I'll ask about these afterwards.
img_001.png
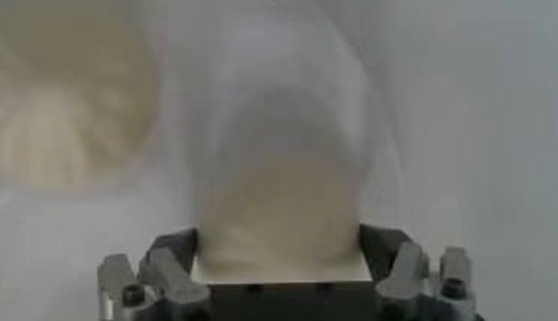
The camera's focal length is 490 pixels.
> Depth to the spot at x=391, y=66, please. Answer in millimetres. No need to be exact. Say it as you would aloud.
Two hundred seventy-one millimetres
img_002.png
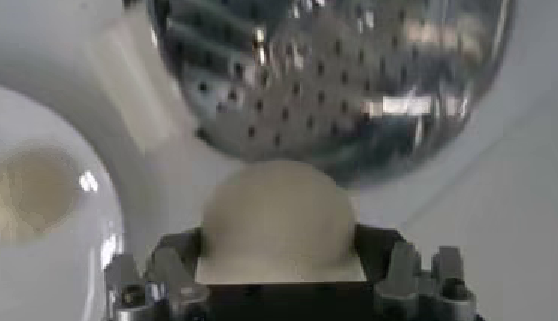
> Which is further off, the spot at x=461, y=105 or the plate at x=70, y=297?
The plate at x=70, y=297
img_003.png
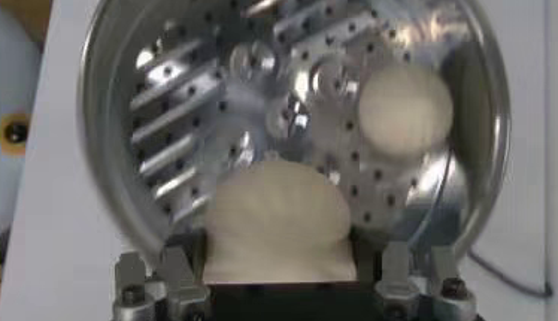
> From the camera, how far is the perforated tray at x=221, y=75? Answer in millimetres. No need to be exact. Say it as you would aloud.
Four hundred millimetres
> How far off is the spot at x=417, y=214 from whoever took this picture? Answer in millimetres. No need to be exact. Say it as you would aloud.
Four hundred three millimetres
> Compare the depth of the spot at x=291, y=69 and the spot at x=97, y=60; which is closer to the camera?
The spot at x=97, y=60
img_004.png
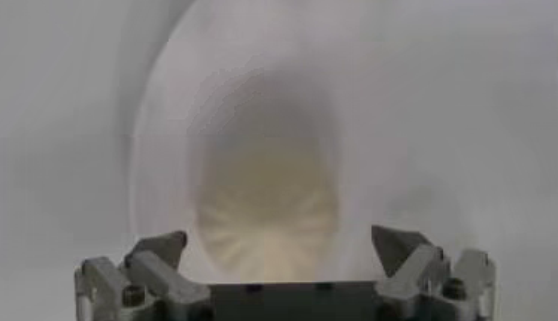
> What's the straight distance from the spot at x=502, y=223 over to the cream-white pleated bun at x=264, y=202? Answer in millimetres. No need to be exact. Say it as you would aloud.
One hundred fifty-one millimetres
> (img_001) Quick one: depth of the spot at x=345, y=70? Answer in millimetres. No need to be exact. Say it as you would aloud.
Two hundred forty-nine millimetres
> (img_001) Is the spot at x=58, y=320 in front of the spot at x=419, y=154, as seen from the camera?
Yes
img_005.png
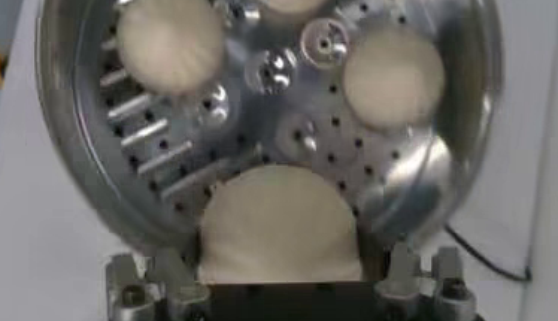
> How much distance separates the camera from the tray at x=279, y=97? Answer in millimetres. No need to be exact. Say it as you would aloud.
Three hundred eighty-three millimetres
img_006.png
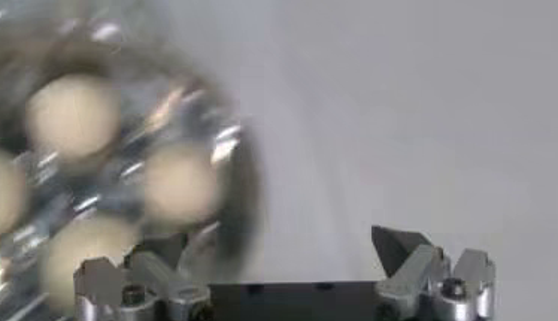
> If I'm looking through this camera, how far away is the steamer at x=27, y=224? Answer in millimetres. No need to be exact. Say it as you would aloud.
Four hundred two millimetres
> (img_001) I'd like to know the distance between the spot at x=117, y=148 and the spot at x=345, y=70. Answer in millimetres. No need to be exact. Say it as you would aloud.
One hundred seventeen millimetres
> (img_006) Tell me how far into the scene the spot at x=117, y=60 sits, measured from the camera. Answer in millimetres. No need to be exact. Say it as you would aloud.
Four hundred seventy-one millimetres
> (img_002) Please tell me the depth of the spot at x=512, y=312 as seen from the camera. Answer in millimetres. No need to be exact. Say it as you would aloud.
Five hundred thirty-nine millimetres
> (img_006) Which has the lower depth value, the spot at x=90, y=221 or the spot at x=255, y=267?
The spot at x=90, y=221
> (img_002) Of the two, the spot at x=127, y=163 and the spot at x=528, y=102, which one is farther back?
The spot at x=528, y=102
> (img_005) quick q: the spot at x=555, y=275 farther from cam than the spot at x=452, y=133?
Yes
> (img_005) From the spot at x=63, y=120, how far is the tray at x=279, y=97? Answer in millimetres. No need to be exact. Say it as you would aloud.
One hundred fifty-nine millimetres
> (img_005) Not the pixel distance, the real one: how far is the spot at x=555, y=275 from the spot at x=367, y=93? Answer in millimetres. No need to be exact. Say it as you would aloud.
Three hundred seventy-six millimetres
